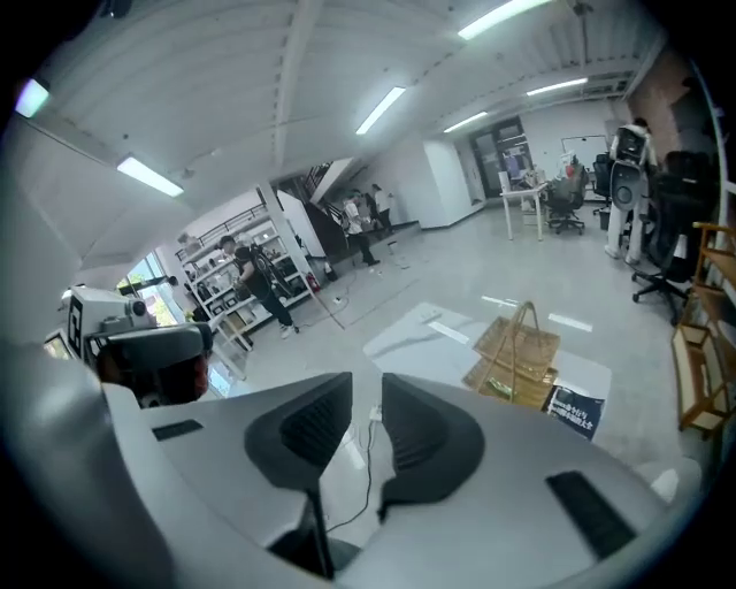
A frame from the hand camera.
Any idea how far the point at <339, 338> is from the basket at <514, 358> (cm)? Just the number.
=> 172.9
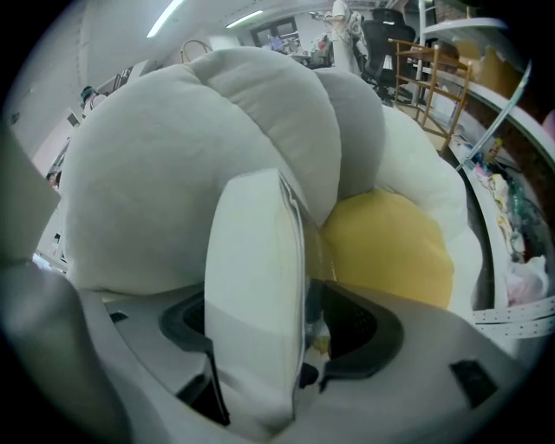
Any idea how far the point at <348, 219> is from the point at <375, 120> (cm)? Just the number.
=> 25.0
